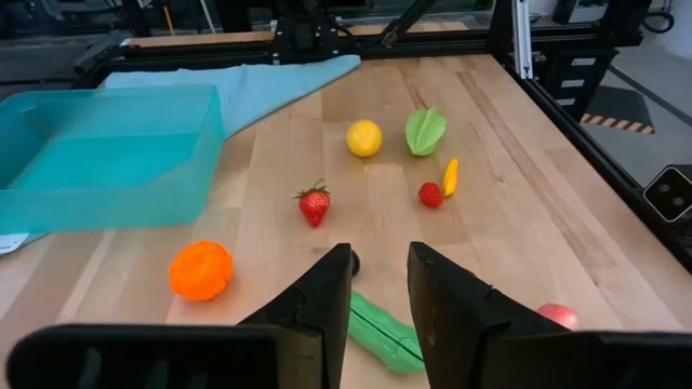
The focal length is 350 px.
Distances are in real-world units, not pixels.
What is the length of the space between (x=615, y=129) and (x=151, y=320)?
90.52 inches

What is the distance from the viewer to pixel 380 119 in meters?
0.500

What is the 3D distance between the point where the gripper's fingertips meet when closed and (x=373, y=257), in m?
0.224

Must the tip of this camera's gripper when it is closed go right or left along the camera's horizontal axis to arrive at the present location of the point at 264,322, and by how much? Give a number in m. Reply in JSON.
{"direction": "left", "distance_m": 0.025}

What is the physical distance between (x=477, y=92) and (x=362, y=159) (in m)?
0.250

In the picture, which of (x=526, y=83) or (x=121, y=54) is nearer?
(x=526, y=83)

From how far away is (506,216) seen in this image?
0.365 meters

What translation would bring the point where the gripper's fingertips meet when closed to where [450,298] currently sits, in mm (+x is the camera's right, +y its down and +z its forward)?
(11, 2, -37)

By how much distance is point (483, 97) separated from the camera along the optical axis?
54.1 centimetres

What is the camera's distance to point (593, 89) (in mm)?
703

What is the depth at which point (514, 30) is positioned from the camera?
0.591 m

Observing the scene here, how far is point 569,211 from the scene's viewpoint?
1.210 ft

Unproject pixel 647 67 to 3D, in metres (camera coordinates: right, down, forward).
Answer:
(2.058, -0.902, 2.394)

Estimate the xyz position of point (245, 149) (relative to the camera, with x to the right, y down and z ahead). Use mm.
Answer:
(-134, -63, 455)

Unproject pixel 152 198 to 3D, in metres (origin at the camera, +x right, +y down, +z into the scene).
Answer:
(-0.188, 0.000, 0.334)

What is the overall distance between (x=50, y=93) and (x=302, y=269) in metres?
0.397

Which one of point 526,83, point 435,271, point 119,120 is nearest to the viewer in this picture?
point 435,271

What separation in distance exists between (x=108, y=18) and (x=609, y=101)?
3.379 metres

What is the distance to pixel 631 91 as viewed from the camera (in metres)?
2.159

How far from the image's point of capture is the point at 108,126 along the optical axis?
0.465 m

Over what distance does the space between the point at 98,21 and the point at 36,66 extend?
0.572 metres

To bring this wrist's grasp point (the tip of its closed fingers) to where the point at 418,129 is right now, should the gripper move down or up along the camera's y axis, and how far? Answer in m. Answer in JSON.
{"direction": "up", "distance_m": 0.103}

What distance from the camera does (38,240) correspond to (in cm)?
35.1

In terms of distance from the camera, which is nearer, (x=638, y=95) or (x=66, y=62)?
(x=638, y=95)

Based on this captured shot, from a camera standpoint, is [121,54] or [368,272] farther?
[121,54]

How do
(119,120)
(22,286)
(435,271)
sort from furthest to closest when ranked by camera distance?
(119,120)
(22,286)
(435,271)

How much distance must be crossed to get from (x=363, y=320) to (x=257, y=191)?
20.5 cm
